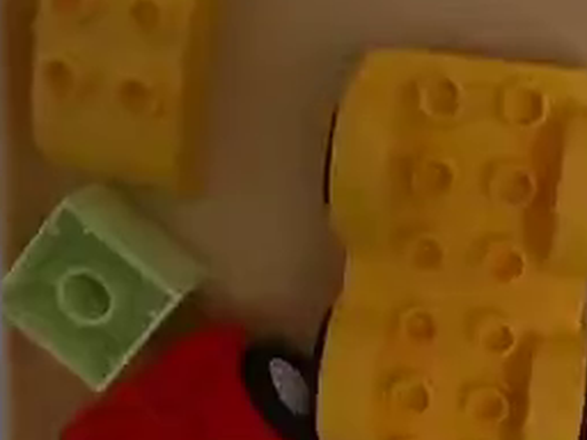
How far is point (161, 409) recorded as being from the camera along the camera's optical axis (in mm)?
207

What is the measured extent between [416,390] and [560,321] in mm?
35

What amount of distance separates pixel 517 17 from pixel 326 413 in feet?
0.311

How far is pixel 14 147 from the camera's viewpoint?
0.226 meters

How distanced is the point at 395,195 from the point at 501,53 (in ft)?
0.136

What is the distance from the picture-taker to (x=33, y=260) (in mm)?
214

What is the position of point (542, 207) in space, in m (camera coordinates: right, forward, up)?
(0.050, 0.175, 0.003)

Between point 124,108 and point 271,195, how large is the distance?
3.8cm

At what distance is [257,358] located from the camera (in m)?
0.212

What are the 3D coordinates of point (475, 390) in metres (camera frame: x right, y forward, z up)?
(0.039, 0.186, -0.036)

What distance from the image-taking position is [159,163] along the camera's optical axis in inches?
7.98

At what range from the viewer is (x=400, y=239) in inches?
7.28

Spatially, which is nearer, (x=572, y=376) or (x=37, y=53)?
(x=572, y=376)

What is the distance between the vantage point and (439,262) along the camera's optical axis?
0.184 metres

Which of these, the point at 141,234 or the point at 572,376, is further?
the point at 141,234

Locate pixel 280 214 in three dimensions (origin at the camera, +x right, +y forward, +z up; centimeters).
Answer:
(-0.2, 21.7, 0.1)

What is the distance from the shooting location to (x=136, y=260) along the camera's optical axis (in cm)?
20.8

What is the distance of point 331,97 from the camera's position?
0.679 feet

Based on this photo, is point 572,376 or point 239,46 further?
point 239,46

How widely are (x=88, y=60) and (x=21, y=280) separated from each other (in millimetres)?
53

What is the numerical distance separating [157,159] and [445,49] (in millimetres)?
67
